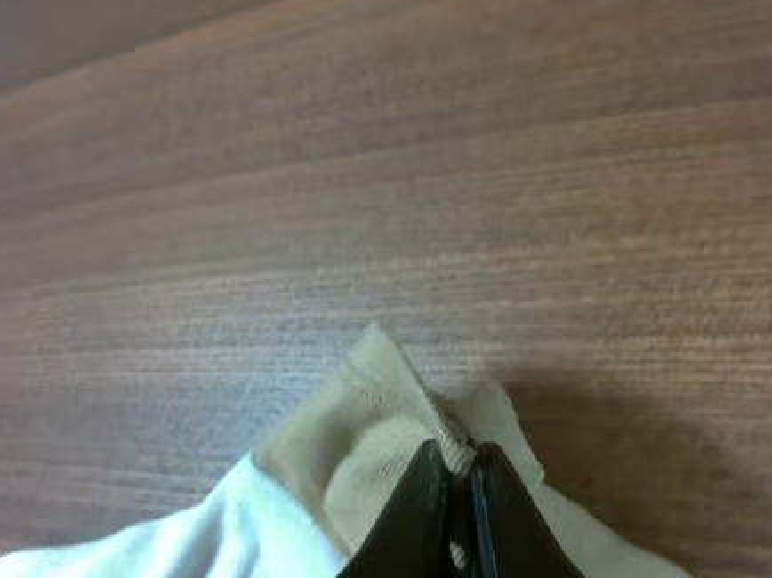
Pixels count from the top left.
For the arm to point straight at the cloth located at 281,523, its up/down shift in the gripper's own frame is 5.2 centimeters down.
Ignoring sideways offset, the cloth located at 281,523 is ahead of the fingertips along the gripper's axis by 3.3 centimeters.
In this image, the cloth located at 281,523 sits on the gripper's left.
